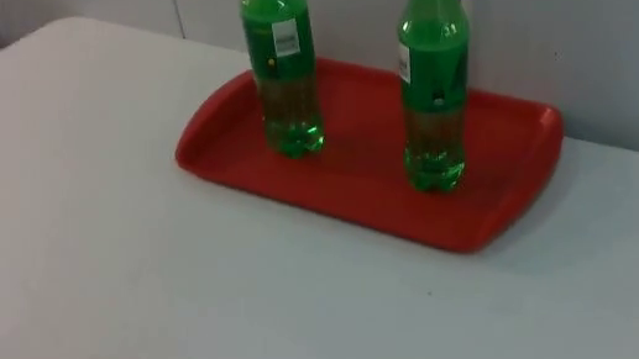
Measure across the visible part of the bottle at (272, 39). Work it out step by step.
Physical span ≈ 5.9 cm
Opposite edges: (248, 43), (310, 34)
Span in pixels = √((310 − 248)² + (43 − 34)²) = 63 px
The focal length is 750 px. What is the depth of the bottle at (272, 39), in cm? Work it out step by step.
Depth = focal length × physical span ÷ span in pixels = 750 × 5.9 ÷ 63 = 70.2 cm
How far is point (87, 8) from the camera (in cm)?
106.4
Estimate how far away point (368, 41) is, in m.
0.882
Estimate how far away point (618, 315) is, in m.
0.612
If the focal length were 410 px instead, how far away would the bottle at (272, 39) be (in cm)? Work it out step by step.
Depth = focal length × physical span ÷ span in pixels = 410 × 5.9 ÷ 63 = 38.4 cm
